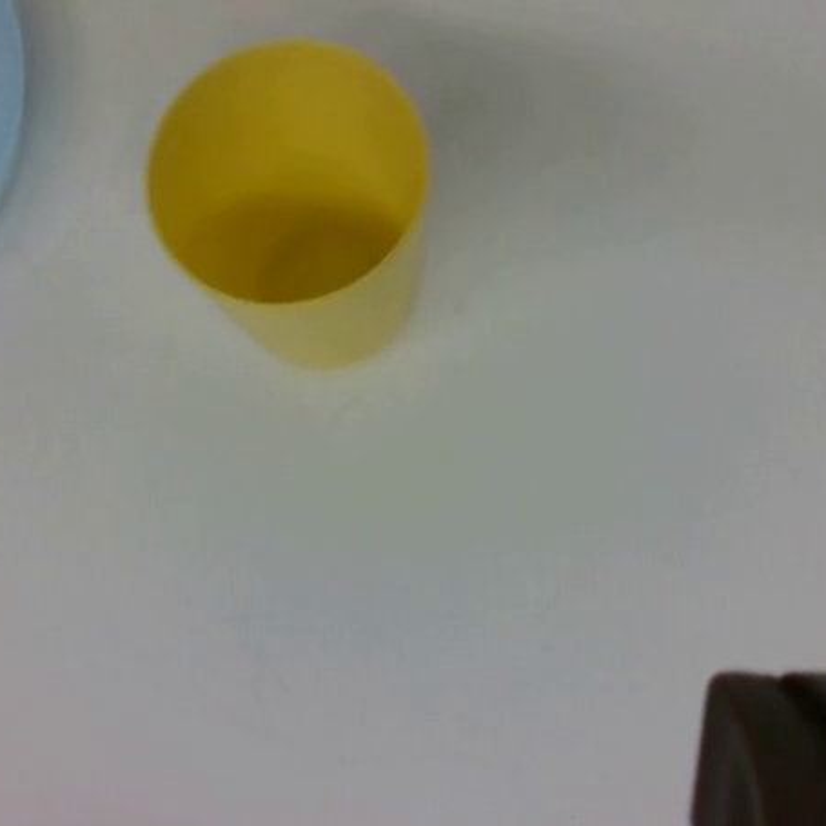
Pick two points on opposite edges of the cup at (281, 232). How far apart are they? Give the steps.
Actual size ≈ 9.2 cm
Opposite edges: (268, 349), (304, 41)
Apparent size = √((304 − 268)² + (349 − 41)²) = 310 px
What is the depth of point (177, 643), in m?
0.364
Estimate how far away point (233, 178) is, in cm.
34.6
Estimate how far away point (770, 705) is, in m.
0.103
